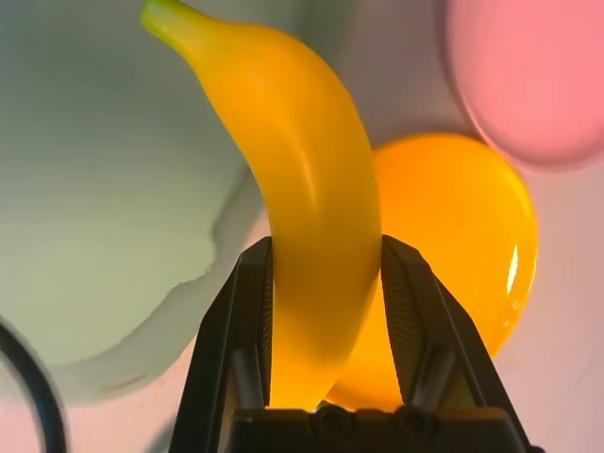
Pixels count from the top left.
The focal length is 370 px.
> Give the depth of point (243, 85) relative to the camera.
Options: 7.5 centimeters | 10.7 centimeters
10.7 centimeters
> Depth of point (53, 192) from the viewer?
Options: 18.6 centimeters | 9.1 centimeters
18.6 centimeters
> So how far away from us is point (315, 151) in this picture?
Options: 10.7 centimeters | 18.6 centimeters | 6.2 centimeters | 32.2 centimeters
10.7 centimeters
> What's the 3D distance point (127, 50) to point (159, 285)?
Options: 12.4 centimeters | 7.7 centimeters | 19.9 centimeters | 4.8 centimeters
12.4 centimeters
